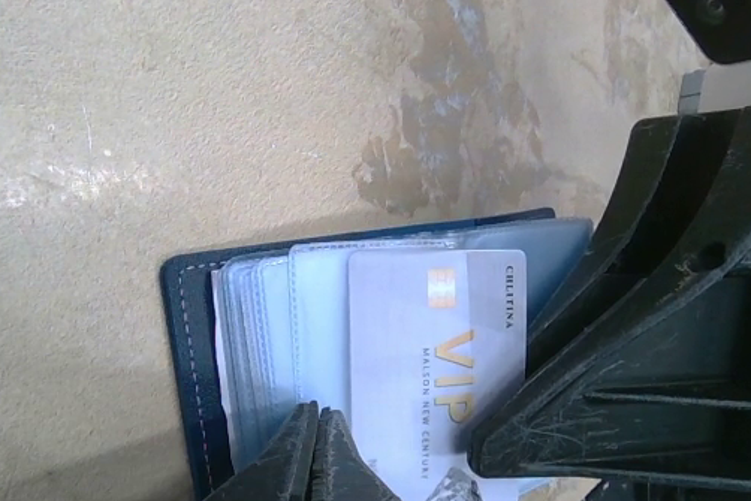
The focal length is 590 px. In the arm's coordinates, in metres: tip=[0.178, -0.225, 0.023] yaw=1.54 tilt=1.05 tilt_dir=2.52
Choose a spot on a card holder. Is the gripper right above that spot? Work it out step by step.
Card holder: at (184, 283)
Going straight down, the gripper lands at: (278, 412)
Error right in the picture ≈ -0.030 m
Error up in the picture ≈ 0.034 m
Picture right, in the arm's axes = (cos(yaw), sin(yaw)) = (cos(1.54), sin(1.54)) = (0.031, 1.000)
Picture up, in the arm's axes = (-sin(yaw), cos(yaw)) = (-1.000, 0.031)
Move = error right × picture right + error up × picture up = -0.030 × (0.031, 1.000) + 0.034 × (-1.000, 0.031) = (-0.035, -0.029) m
Target = tip + move = (0.178, -0.225) + (-0.035, -0.029) = (0.143, -0.254) m
Distance to move = √((-0.035)² + (-0.029)²) = 0.045 m
Lined up (within 0.02 m)? 0.045 ≥ 0.02, so no
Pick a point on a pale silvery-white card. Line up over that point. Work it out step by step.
Pale silvery-white card: at (437, 316)
Going straight down, the gripper lands at: (278, 412)
Error right in the picture ≈ 0.033 m
Error up in the picture ≈ 0.026 m
Picture right, in the arm's axes = (cos(yaw), sin(yaw)) = (cos(1.54), sin(1.54)) = (0.031, 1.000)
Picture up, in the arm's axes = (-sin(yaw), cos(yaw)) = (-1.000, 0.031)
Move = error right × picture right + error up × picture up = 0.033 × (0.031, 1.000) + 0.026 × (-1.000, 0.031) = (-0.025, 0.034) m
Target = tip + move = (0.178, -0.225) + (-0.025, 0.034) = (0.153, -0.191) m
Distance to move = √((-0.025)² + 0.034²) = 0.042 m
Lined up before moving (within 0.02 m)? 0.042 ≥ 0.02, so no
